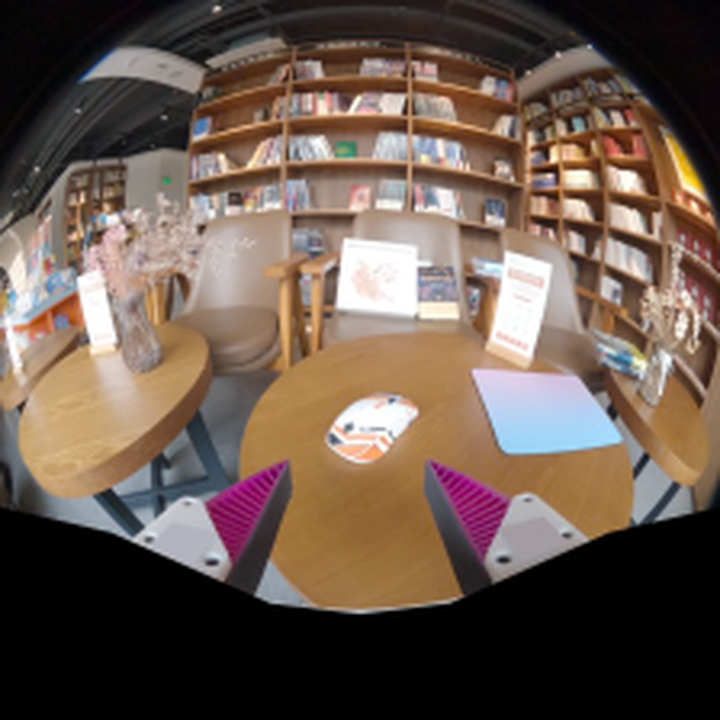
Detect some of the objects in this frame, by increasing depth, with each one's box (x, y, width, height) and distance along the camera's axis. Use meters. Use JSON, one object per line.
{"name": "white orange computer mouse", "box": [325, 392, 93, 71], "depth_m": 0.308}
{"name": "pink blue mouse pad", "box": [472, 370, 148, 83], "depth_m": 0.367}
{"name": "glass vase", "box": [112, 292, 49, 81], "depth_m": 0.396}
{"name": "white sign stand", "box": [485, 251, 68, 119], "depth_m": 0.455}
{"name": "brown leather chair", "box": [501, 228, 103, 164], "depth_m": 0.879}
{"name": "book", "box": [418, 267, 42, 54], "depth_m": 0.981}
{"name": "white framed picture", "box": [338, 238, 80, 80], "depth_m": 1.000}
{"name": "brown leather chair", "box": [302, 209, 174, 145], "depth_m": 1.026}
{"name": "brown leather chair", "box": [174, 209, 135, 164], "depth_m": 1.065}
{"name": "book", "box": [334, 141, 23, 17], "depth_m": 1.628}
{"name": "book", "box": [376, 180, 29, 29], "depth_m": 1.637}
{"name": "book", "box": [485, 199, 23, 29], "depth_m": 1.700}
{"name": "book", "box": [350, 183, 20, 29], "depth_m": 1.830}

